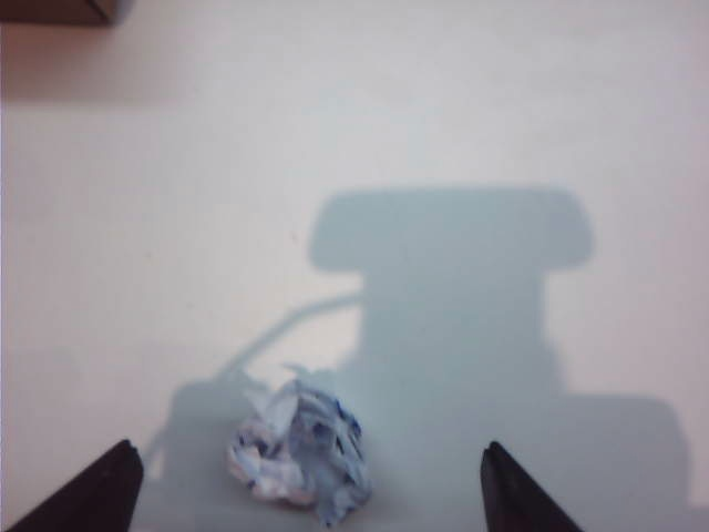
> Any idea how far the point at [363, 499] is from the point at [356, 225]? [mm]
Around 80 mm.
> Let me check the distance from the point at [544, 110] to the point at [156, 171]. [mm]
My estimate is 129 mm.
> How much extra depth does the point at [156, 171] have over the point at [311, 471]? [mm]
Roughly 39 mm.
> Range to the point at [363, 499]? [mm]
131 mm.
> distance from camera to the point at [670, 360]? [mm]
Maybe 149 mm.
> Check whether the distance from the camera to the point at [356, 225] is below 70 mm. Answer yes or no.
No
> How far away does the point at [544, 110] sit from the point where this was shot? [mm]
I'd estimate 160 mm.
